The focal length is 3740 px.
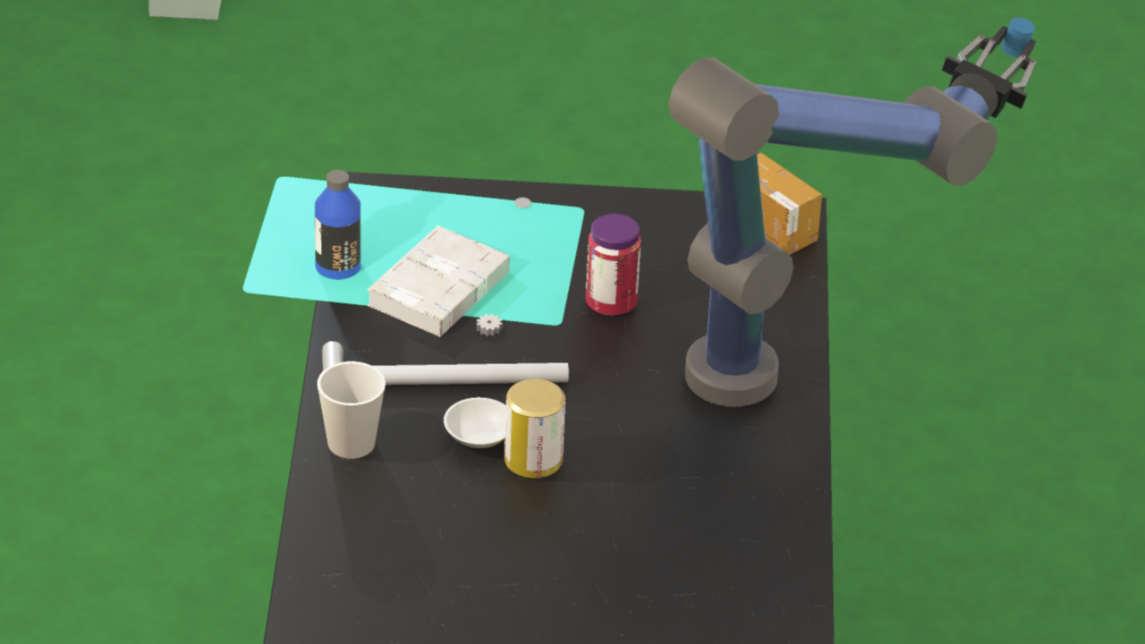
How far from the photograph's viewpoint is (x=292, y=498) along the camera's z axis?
4714 millimetres

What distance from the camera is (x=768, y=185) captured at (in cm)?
512.8

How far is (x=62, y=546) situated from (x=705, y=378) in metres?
1.32

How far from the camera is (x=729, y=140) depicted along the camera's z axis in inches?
179.71

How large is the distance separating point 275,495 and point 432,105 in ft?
3.53

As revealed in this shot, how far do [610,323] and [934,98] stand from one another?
1.820ft

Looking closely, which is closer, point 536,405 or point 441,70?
point 536,405

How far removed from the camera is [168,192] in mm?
6445

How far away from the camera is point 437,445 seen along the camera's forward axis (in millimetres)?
4803

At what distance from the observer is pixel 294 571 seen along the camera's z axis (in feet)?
15.13

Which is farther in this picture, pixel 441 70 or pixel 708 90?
pixel 441 70

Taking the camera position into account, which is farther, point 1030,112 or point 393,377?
point 1030,112

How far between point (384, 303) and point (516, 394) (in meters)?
0.36

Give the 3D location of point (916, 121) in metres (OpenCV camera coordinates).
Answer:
(0.434, -0.253, 4.720)

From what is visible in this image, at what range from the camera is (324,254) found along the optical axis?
5.04m

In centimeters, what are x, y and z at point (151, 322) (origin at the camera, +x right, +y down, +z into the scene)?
(-69.3, 0.1, 617.0)

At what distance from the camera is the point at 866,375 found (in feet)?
20.11

